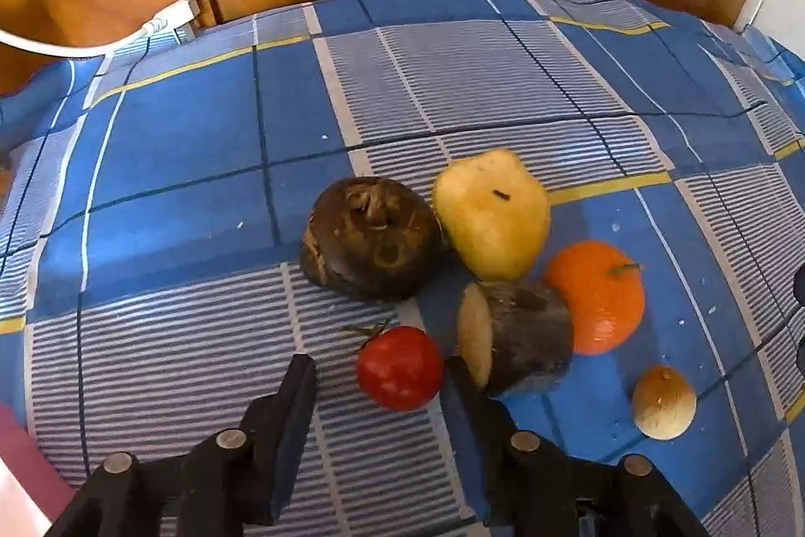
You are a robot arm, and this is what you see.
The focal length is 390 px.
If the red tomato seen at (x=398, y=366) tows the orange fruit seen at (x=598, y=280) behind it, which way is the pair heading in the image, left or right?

left

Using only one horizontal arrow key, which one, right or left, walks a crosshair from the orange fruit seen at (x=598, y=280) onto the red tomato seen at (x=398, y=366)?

left

